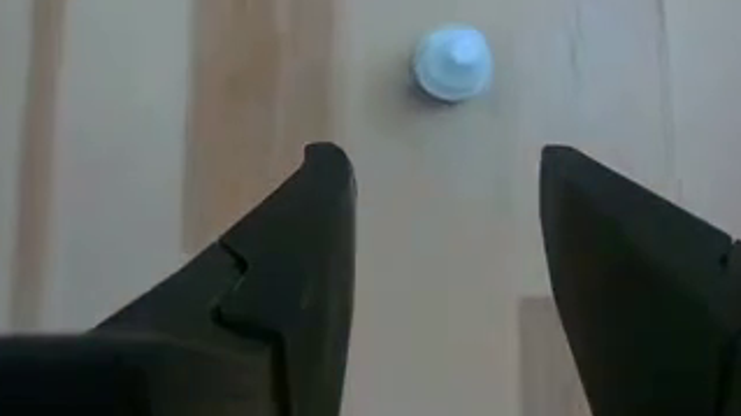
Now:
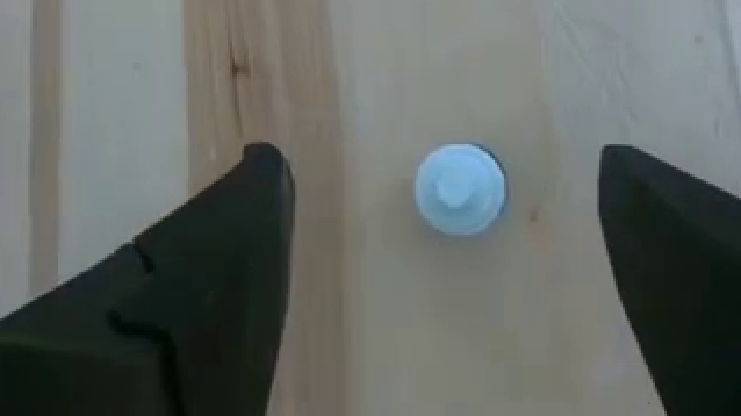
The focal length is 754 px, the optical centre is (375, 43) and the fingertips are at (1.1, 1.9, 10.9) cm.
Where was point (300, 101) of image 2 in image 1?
out of view
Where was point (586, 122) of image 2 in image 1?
[544, 34]
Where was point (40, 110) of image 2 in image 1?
out of view
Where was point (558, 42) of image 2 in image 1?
out of view
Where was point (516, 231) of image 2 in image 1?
[478, 115]
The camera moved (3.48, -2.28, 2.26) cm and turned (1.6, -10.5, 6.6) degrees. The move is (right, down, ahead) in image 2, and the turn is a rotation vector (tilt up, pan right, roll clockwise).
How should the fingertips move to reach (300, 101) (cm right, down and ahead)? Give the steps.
In image 1: out of view, so can't triangulate
Depth by eye ≈ 18.7 cm
Right of the camera = (x - centre x) × depth / focal length = (300 - 375) × 18.7 / 754 = -1.9 cm
Down from the camera = (y - centre y) × depth / focal length = (101 - 43) × 18.7 / 754 = 1.4 cm
Offset = (right, down, depth) - fingertips = (-1.9, 1.4, 18.7) - (1.1, 1.9, 10.9) = (-3.0, -0.5, 7.8) cm
Would the fingertips close on that exact spot? no
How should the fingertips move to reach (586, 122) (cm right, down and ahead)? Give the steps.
In image 1: (544, 34)
Lens distortion: small
Corrected for the turn = (544, 34) rotated by (-1.6, 10.5, -6.6) degrees = (696, 26)
Shift in x = 696 - 586 = 110 px
Pixels from centre = 696 - 375 = 321 px
Depth = (focal length × move right - pixels from centre × move ahead) / shift = (754 × 3.48 - 321 × 2.26) / 110 = (2623.92 - 725.46) / 110 = 1898.46 / 110 = 17.3 cm
Right of the camera = (x - centre x) × depth / focal length = (586 - 375) × 17.3 / 754 = 4.8 cm
Down from the camera = (y - centre y) × depth / focal length = (122 - 43) × 17.3 / 754 = 1.8 cm
Offset = (right, down, depth) - fingertips = (4.8, 1.8, 17.3) - (1.1, 1.9, 10.9) = (3.7, -0.1, 6.4) cm
Would the fingertips close on that exact spot? no
